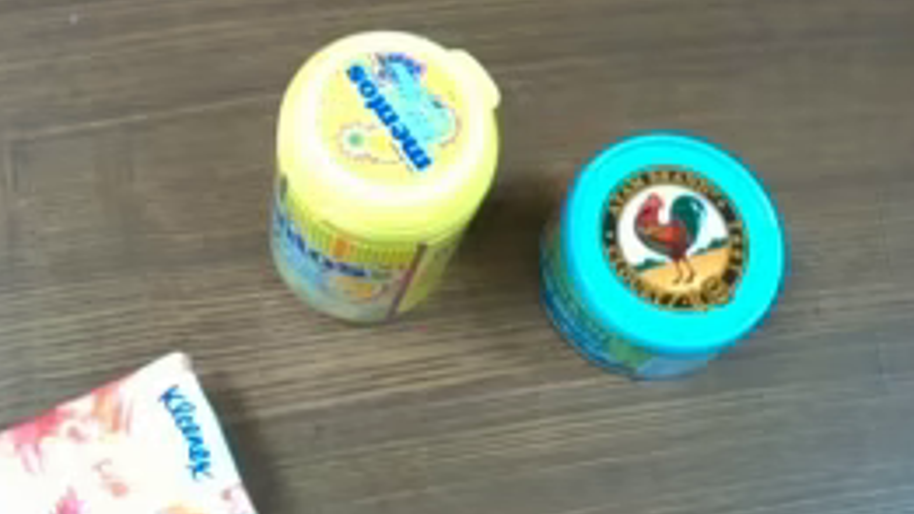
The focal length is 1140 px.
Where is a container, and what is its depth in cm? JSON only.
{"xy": [393, 99], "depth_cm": 28.5}
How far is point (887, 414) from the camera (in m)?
0.387
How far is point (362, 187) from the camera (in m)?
0.280
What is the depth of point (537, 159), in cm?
39.3
